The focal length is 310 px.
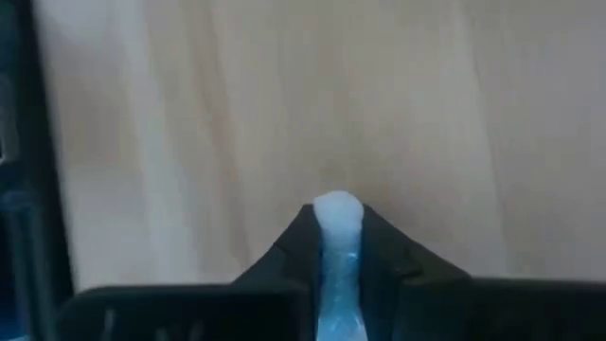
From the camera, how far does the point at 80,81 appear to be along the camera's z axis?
0.473ft

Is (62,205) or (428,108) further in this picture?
(62,205)

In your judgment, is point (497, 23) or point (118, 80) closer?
point (497, 23)

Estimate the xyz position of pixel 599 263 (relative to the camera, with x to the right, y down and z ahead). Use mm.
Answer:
(95, 30, 97)

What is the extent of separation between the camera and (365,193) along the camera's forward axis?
11.3 centimetres

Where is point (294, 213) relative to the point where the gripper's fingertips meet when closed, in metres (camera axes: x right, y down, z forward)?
(-0.013, -0.002, 0.010)

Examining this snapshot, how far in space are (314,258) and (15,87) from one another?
0.164m

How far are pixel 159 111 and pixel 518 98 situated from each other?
13.9 cm

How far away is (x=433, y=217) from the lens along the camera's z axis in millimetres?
108

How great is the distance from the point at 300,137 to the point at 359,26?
0.047 meters

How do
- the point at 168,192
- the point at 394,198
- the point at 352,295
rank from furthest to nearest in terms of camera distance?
the point at 168,192, the point at 394,198, the point at 352,295

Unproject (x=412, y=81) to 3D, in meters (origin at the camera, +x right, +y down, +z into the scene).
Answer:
(0.040, -0.032, 0.110)

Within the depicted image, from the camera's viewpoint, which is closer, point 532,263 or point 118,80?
point 532,263

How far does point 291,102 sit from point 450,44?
0.199ft

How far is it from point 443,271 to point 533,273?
6.4 cm

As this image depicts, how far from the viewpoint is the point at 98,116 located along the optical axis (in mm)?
142

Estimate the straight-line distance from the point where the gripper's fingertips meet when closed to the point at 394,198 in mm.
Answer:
24

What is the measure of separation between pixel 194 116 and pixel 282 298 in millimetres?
112

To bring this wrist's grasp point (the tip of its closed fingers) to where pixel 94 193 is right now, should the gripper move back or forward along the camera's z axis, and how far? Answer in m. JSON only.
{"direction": "forward", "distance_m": 0.033}

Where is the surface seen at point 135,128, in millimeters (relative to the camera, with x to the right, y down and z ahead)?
(-75, -19, 137)

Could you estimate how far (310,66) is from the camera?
0.389 ft

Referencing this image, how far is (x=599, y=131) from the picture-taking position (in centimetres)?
9.7

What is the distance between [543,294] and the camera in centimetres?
3.5

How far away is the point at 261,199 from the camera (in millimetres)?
122

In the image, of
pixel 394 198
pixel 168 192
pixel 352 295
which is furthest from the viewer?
pixel 168 192

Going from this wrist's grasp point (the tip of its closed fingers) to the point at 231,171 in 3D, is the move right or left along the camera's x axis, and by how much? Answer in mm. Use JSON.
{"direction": "left", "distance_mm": 39}

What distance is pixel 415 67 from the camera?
0.110m
